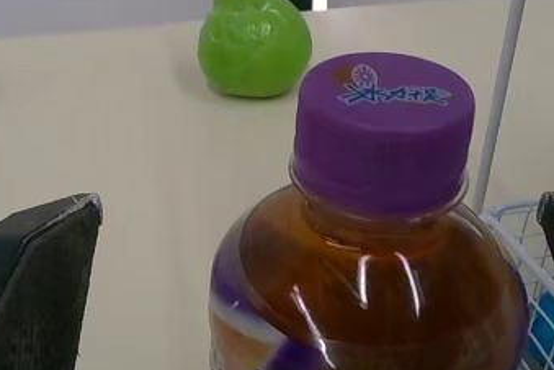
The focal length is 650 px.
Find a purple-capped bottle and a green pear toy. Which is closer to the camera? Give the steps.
Purple-capped bottle: pixel (370, 306), depth ~ 10.1 cm
Green pear toy: pixel (254, 45), depth ~ 40.4 cm
Compare the depths: 10.1 < 40.4
Answer: purple-capped bottle
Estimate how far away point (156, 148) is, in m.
0.373
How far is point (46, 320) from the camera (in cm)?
7.6
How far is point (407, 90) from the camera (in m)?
0.098
